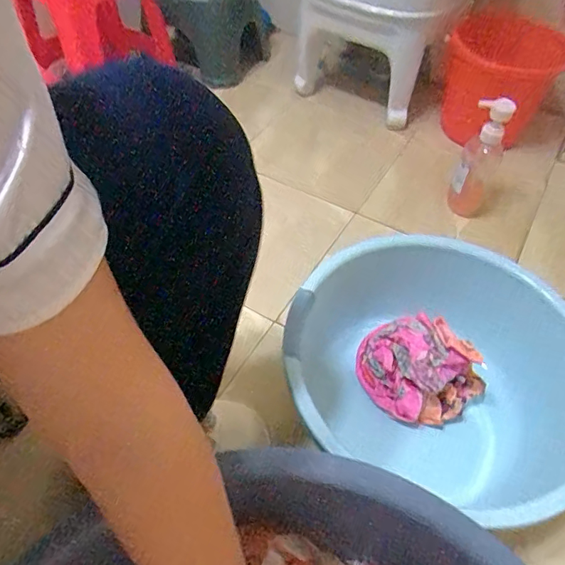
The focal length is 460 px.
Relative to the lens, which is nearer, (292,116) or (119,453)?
(119,453)

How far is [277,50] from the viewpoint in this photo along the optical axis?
120.3cm

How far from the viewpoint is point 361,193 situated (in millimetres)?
1158

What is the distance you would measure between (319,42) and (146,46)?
395mm

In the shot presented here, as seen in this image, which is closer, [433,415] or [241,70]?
[433,415]

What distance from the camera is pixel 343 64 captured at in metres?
1.137

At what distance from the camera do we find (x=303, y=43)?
3.604 feet

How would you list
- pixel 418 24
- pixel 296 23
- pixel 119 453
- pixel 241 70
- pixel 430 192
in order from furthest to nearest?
pixel 241 70
pixel 296 23
pixel 430 192
pixel 418 24
pixel 119 453

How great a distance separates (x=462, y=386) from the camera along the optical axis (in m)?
0.609

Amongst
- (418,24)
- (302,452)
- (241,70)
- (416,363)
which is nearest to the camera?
(302,452)

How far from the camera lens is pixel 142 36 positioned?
1026 millimetres

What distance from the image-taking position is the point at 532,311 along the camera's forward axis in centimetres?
59.0

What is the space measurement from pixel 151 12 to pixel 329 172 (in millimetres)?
538

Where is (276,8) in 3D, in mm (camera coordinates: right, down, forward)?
(-15, -676, 1140)

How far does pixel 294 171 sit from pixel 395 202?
0.335 m

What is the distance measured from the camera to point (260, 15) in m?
1.181

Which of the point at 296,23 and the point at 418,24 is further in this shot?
the point at 296,23

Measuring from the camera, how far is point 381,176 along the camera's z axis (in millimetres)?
1075

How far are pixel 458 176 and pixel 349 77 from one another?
0.467m

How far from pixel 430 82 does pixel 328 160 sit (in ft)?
0.953

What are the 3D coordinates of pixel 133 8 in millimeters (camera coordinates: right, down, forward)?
(-323, -595, 1004)

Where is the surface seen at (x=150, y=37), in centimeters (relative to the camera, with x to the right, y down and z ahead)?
(-28.8, -53.5, 100.9)

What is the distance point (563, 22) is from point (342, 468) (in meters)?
1.016
